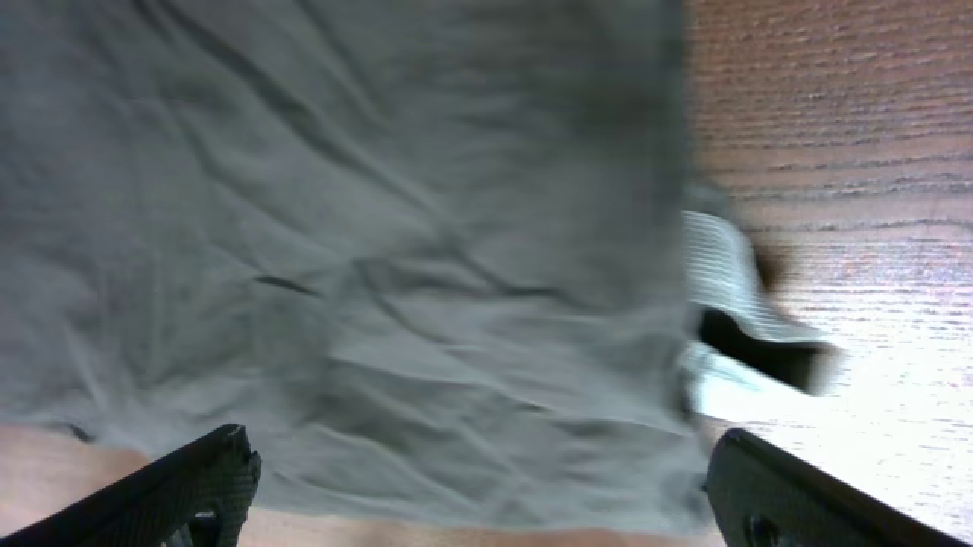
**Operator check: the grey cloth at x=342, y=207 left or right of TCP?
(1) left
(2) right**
1

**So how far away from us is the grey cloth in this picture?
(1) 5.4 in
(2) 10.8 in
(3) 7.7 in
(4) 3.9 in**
3

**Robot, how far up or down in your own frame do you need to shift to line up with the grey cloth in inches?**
Up by 0.5 in

